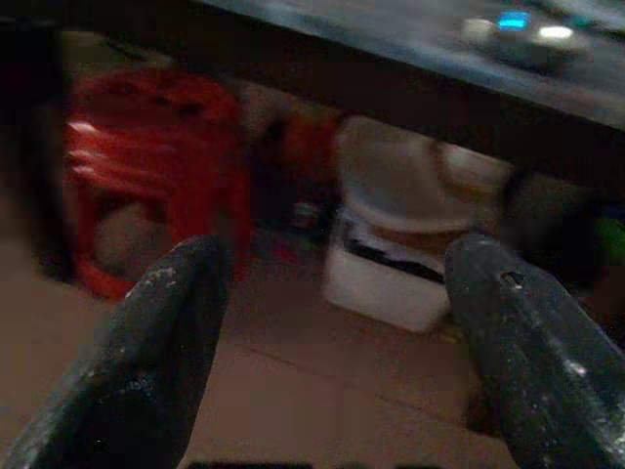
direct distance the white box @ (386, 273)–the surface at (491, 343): 31 inches
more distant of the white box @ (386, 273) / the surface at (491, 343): the white box @ (386, 273)
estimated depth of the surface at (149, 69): 32 inches
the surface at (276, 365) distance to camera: 35 inches
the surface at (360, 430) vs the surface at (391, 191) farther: the surface at (391, 191)
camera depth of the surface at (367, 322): 40 inches
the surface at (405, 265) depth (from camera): 34 inches
